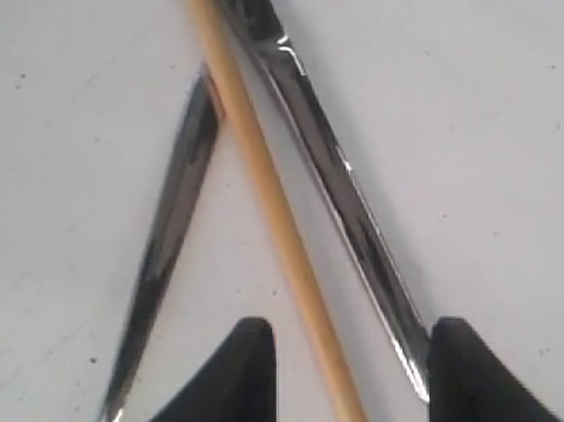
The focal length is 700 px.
Camera-to-pixel x=476, y=361 range?

Roughly 3.8 inches.

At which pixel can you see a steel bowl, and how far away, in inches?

Not in the image.

Find the wooden chopstick and give the pixel.

x=264, y=179

Are the camera and pixel x=224, y=334 less than 5 inches apart?

No.

